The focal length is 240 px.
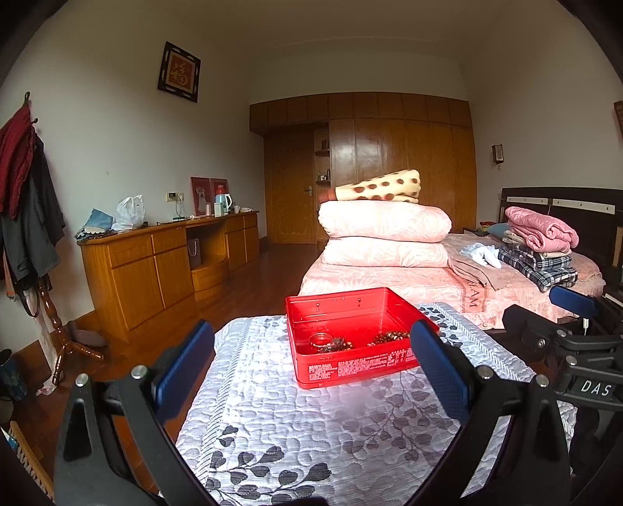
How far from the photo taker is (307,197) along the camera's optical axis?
4168 millimetres

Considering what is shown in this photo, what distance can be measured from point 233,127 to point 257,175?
1.055 meters

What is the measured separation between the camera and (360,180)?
3456 mm

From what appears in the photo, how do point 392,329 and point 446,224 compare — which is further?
point 446,224

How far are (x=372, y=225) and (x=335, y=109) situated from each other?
3063 mm

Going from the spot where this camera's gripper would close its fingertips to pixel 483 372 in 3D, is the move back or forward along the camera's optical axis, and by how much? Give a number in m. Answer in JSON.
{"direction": "back", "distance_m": 0.068}

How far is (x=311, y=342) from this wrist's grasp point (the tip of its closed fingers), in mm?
359

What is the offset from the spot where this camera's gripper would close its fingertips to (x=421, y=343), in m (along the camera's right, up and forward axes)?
(0.050, -0.005, -0.034)

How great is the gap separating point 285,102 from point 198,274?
3.151m

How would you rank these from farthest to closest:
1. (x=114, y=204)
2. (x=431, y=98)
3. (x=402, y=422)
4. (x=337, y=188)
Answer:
(x=431, y=98) → (x=114, y=204) → (x=337, y=188) → (x=402, y=422)

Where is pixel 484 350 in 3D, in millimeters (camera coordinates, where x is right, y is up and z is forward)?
(346, -191, 364)

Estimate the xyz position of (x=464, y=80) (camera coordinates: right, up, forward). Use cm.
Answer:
(257.6, 299.4, 262.8)

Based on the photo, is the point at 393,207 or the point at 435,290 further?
the point at 393,207

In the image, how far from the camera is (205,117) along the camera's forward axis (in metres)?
2.460

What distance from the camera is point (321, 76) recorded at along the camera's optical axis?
3160mm

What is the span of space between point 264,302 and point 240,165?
7.996ft

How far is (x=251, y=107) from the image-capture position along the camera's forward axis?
138.31 inches

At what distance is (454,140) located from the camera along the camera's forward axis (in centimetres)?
296.7

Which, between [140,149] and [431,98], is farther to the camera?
[431,98]

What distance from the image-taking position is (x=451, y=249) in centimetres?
122.4

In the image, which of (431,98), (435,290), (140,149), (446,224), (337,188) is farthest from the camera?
(431,98)

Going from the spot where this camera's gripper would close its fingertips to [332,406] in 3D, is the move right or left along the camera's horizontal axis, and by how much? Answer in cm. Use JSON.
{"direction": "right", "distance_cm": 2.8}

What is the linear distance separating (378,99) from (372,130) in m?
0.563

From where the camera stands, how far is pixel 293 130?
148.43 inches

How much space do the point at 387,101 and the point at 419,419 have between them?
13.078ft

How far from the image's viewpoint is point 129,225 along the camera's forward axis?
1.283m

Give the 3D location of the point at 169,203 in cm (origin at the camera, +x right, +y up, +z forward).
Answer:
(-145.8, 53.1, 208.8)
